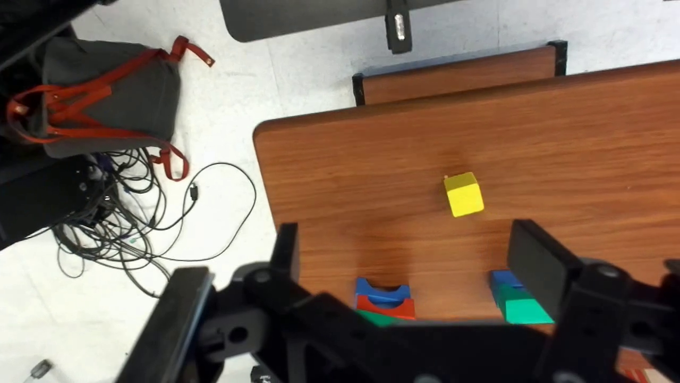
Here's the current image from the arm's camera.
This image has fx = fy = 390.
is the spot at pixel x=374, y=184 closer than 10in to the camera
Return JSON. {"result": false}
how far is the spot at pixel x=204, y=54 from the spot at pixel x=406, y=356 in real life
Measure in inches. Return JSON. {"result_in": 48.3}
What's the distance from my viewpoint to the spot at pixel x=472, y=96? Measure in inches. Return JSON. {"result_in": 14.7}
